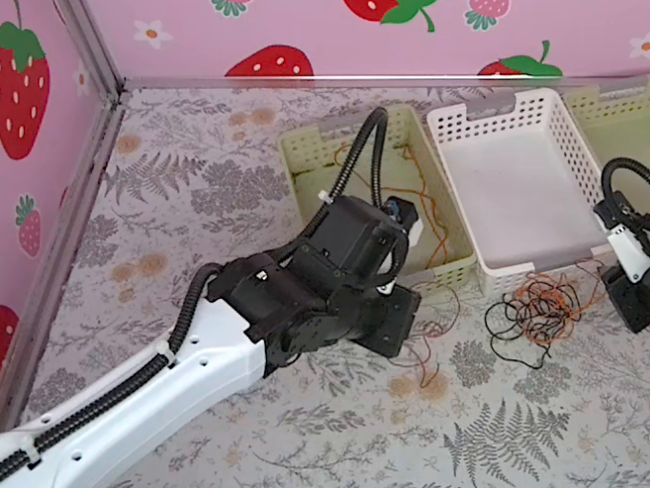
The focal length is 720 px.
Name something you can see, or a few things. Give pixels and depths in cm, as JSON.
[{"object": "white perforated basket", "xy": [527, 201], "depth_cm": 114.0}]
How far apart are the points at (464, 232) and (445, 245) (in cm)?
5.7
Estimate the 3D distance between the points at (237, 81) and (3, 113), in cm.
39.0
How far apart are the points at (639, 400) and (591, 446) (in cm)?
8.6
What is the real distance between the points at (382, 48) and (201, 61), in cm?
31.3
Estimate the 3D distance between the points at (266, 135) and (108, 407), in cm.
73.7
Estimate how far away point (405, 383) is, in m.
0.907
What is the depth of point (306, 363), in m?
0.922
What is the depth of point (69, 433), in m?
0.438
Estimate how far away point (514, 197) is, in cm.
114.2
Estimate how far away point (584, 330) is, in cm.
95.0
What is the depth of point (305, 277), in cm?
60.1
